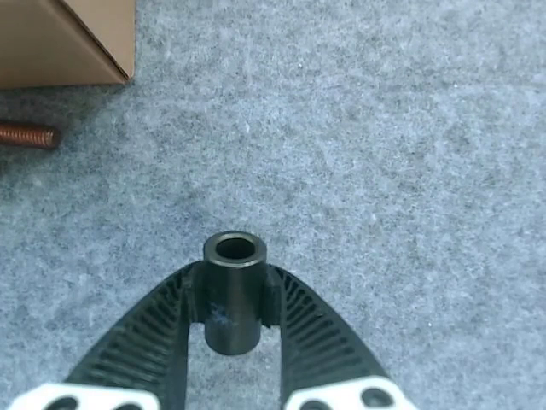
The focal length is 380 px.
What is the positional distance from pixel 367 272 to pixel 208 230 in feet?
0.196

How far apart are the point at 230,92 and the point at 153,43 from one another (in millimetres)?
37

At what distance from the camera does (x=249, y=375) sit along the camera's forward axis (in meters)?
0.145

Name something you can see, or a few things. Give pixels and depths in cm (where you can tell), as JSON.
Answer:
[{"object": "dark sleeve", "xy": [232, 328]}, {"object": "cardboard box", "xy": [69, 43], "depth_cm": 12.0}]

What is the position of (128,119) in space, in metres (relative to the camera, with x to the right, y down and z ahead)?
(-0.058, -0.033, 0.147)

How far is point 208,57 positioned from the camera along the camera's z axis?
0.148 m

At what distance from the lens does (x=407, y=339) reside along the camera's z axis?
0.145 metres

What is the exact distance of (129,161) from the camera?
0.145 meters

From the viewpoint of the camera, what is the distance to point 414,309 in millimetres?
139

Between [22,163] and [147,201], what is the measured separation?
0.169 feet

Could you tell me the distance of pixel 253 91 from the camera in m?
0.146

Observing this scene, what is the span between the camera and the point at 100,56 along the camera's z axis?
131 millimetres

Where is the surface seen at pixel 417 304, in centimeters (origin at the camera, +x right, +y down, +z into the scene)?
(4.9, 3.5, 13.8)

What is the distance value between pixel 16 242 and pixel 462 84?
0.179 meters

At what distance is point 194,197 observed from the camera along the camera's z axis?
0.466ft
